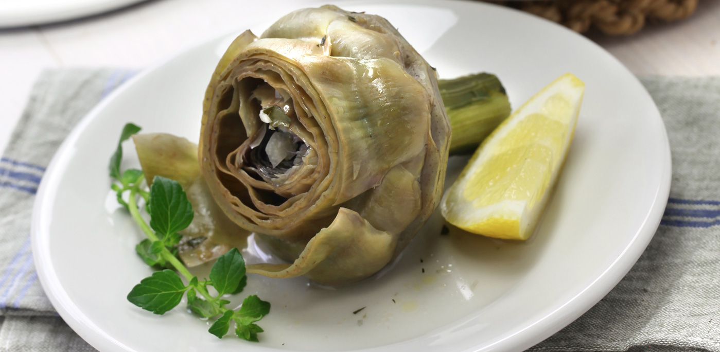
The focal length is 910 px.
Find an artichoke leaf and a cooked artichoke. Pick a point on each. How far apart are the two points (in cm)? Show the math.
Artichoke leaf: pixel (337, 252), depth ~ 25.8 cm
Cooked artichoke: pixel (325, 142), depth ~ 25.1 cm
Offset in the image plane ~ 3.1 cm
Depth offset = 25.8 - 25.1 = 0.7 cm
Total distance = sqrt(offset in the image plane**2 + depth offset**2) = sqrt(3.1**2 + 0.7**2) = 3.2 cm
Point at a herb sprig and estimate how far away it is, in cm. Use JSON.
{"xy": [165, 254], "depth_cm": 27.9}
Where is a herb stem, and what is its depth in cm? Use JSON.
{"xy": [165, 250], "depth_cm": 27.9}
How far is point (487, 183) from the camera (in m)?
0.280
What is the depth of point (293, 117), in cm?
25.6
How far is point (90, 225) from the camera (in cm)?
29.4
